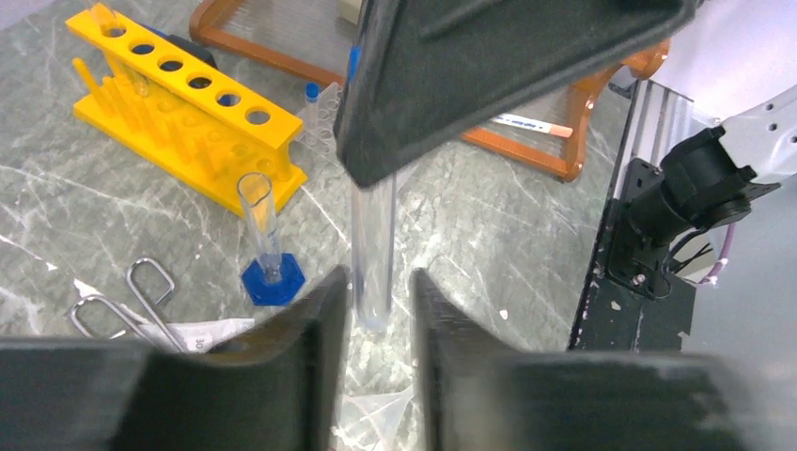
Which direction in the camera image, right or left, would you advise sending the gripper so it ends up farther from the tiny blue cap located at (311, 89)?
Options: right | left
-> right
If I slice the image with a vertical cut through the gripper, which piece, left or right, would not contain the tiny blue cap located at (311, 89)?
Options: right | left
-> right
